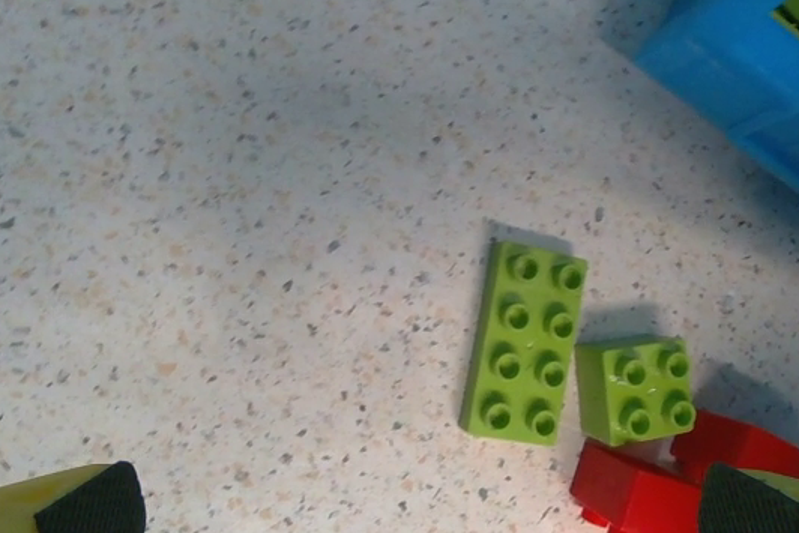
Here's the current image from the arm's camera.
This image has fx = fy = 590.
To push the tray at pixel column 751, row 74 off the nearer of the photo's left and right edges, which side of it do I poke, right or left?
left
If the gripper moved sideways into the square green brick at pixel column 634, row 391, which side of the gripper, left or right, would trail behind the contact, as the camera sees it?
left
